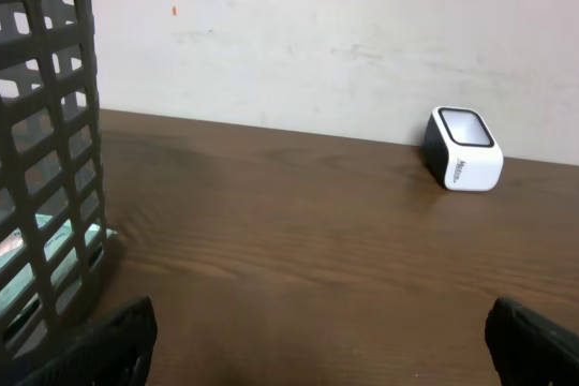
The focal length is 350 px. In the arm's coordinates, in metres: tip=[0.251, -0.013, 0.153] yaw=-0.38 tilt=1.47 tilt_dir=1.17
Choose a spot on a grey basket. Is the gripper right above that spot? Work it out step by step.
Grey basket: at (39, 191)
Spot straight below the gripper: below the image
Error right in the image: about -0.135 m
Error up in the image: about 0.082 m
Image right, in the arm's axes = (cos(yaw), sin(yaw)) = (cos(-0.38), sin(-0.38)) = (0.929, -0.371)
Image up, in the arm's axes = (-sin(yaw), cos(yaw)) = (0.371, 0.929)
Move = error right * image right + error up * image up = -0.135 * (0.929, -0.371) + 0.082 * (0.371, 0.929) = (-0.095, 0.126) m
New position = tip + move = (0.251, -0.013) + (-0.095, 0.126) = (0.156, 0.113) m
Length of the move = sqrt((-0.095)^2 + 0.126^2) = 0.158 m
Lined up (within 0.02 m)? 0.158 >= 0.02, so no
